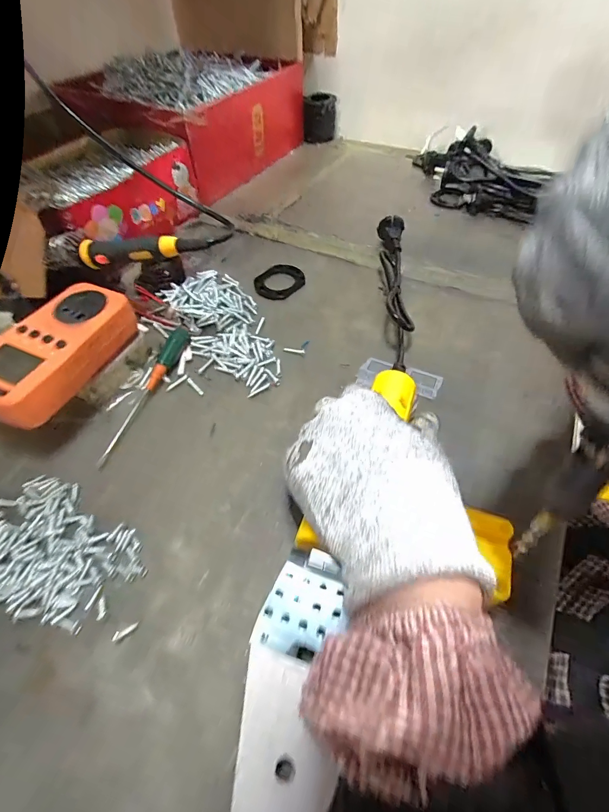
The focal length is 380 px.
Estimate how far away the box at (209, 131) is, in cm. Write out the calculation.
Edge pixels: (52, 87), (303, 68)
Physical size ≈ 41.3 cm
Apparent size = √((303 - 52)² + (87 - 68)²) = 252 px
Depth = focal length · physical size / apparent size = 380 · 41.3 / 252 = 62.3 cm
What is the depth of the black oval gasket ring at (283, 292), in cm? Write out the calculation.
Edge pixels: (253, 282), (305, 282)
Physical size ≈ 6.0 cm
Apparent size = 305 - 253 = 52 px
Depth = focal length · physical size / apparent size = 380 · 6.0 / 52 = 43.8 cm
